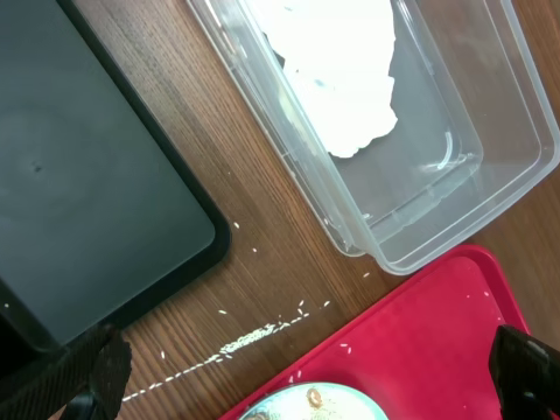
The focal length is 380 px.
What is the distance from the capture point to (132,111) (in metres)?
0.311

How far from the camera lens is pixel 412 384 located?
0.383 m

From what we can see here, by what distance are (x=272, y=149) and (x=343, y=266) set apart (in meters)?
0.129

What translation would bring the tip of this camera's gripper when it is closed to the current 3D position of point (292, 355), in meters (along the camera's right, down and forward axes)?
(0.005, 0.102, 0.259)

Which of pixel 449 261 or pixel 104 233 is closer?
pixel 104 233

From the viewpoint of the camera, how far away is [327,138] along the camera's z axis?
330 millimetres

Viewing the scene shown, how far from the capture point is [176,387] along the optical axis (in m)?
0.333

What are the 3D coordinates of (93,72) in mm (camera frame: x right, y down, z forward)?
(-144, -106, 304)

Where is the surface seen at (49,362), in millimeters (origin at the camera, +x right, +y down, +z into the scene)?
(-43, 29, 74)

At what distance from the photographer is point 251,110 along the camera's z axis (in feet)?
1.094

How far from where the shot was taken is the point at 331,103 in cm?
32.2

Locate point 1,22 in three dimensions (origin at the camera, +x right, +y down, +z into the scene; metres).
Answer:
(-0.202, -0.137, 0.291)

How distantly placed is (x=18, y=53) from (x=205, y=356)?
28.0cm

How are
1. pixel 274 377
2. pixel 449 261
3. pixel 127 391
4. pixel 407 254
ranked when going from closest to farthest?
pixel 407 254
pixel 127 391
pixel 274 377
pixel 449 261

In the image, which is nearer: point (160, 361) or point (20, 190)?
point (20, 190)

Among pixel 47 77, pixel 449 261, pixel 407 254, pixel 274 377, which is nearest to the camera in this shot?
pixel 407 254

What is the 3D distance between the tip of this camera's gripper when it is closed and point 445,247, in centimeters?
20.6

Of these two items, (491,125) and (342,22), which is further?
(491,125)

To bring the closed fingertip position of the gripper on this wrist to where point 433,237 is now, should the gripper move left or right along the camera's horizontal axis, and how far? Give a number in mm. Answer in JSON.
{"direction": "right", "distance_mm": 109}

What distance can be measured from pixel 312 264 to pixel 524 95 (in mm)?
229

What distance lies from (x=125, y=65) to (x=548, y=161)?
1.137 ft

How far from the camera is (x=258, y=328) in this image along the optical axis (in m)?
0.345

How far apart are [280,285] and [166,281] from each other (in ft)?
0.324

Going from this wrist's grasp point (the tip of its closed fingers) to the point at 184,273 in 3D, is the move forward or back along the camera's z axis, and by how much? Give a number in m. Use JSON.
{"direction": "forward", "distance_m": 0.229}

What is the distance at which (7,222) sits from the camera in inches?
11.71

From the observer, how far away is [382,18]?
31.1 centimetres

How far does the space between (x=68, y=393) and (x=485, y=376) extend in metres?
0.450
